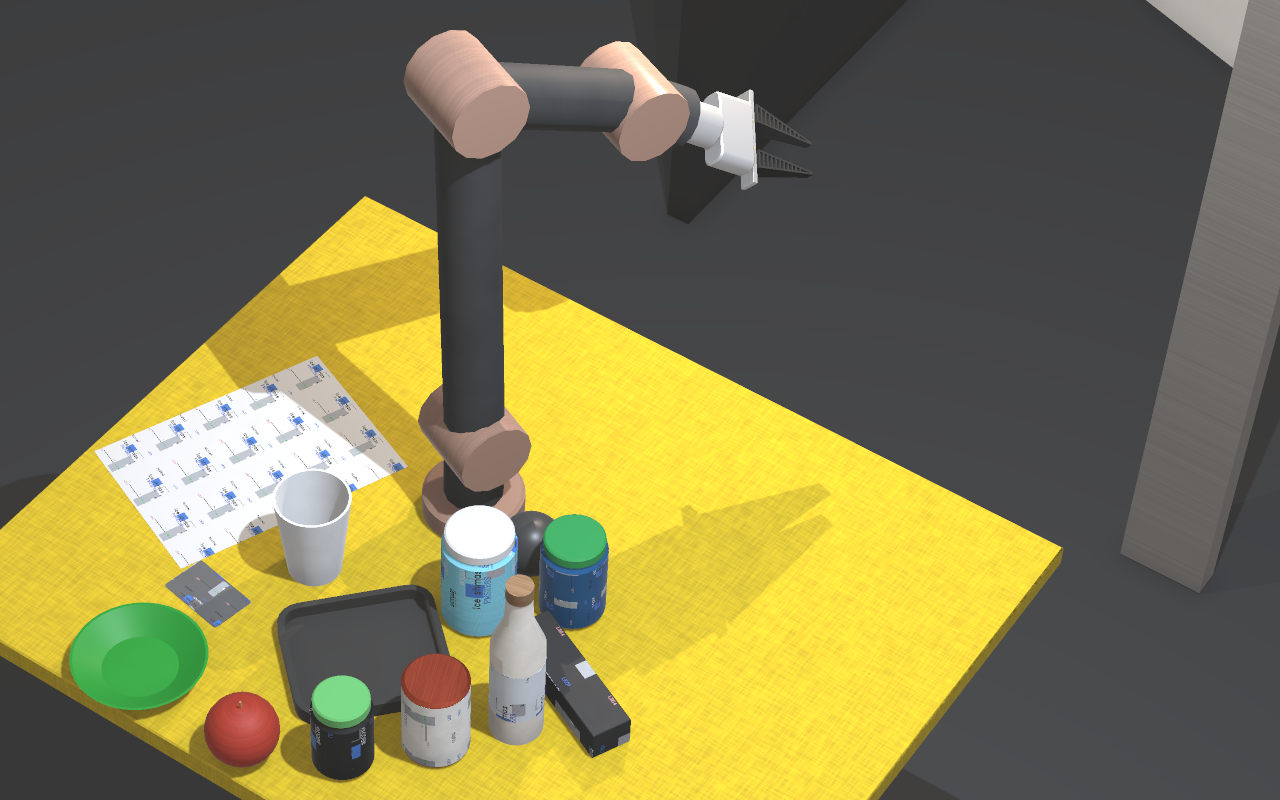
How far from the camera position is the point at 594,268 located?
5311mm

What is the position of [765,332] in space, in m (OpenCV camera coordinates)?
(0.201, -0.108, 5.227)

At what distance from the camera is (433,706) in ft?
11.195

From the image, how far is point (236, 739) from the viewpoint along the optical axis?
3429 mm

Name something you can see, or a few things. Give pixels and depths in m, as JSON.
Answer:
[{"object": "tray", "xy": [359, 642], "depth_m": 3.601}, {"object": "jar", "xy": [573, 570], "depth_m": 3.557}]

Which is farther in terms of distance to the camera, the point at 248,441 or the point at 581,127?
the point at 248,441

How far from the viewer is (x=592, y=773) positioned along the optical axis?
3495 millimetres

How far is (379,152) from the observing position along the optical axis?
5.479m

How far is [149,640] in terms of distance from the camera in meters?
3.588

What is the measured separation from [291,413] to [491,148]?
67.2cm

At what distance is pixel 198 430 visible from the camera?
3812 mm

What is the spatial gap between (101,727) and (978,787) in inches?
49.04

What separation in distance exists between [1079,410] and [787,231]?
593mm

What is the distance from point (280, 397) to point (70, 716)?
38.64 inches

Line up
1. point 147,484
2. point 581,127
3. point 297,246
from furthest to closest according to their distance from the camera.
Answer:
point 297,246 > point 147,484 > point 581,127

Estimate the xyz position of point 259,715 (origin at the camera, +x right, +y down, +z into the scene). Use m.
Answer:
(-0.401, 0.333, 3.441)

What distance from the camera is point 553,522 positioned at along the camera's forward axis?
140.99 inches

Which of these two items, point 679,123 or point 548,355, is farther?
point 548,355
